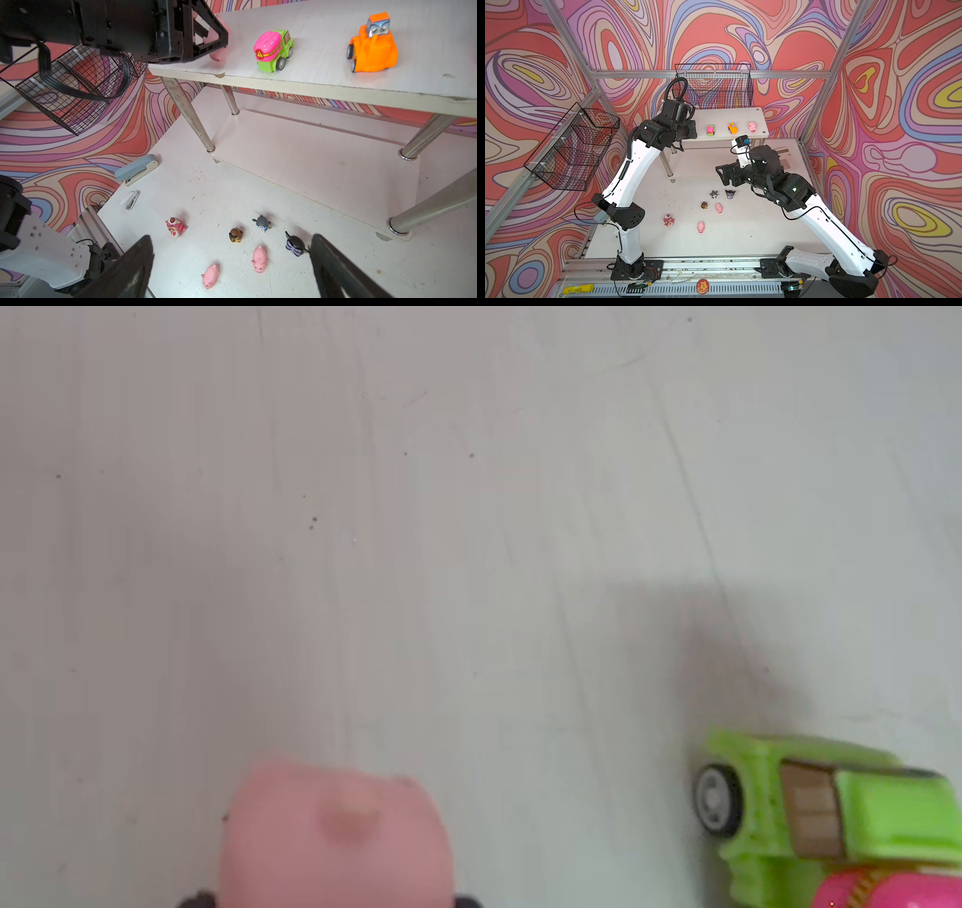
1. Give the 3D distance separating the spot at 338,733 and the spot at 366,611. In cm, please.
2.1 cm
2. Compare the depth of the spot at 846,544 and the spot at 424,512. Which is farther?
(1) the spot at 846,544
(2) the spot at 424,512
1
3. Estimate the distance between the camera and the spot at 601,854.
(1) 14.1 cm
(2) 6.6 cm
1
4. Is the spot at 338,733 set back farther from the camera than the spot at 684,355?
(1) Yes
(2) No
2
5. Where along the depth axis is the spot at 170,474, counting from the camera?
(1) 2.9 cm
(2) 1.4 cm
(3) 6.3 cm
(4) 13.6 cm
4
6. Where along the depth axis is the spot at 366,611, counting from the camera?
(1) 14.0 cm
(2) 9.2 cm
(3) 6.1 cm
1
